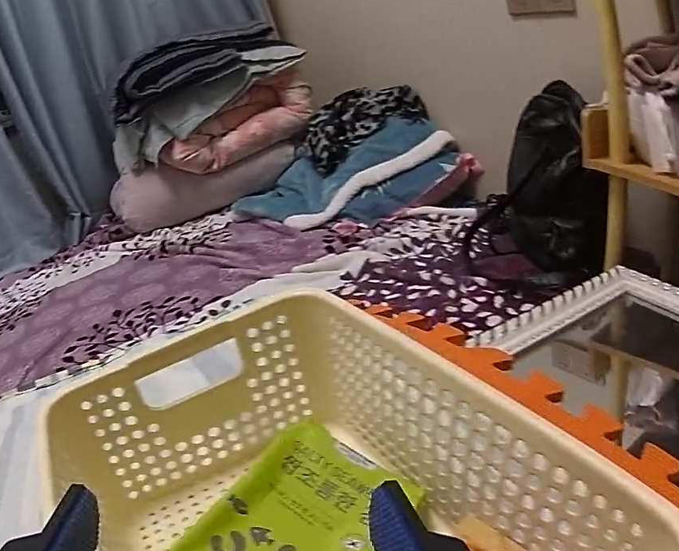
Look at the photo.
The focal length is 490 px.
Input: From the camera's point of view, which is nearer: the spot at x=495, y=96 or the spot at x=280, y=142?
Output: the spot at x=495, y=96
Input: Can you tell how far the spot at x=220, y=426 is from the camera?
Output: about 0.310 m
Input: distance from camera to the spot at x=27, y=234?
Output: about 1.340 m
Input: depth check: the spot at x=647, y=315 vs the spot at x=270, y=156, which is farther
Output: the spot at x=270, y=156
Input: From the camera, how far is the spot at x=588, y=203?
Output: about 0.706 m
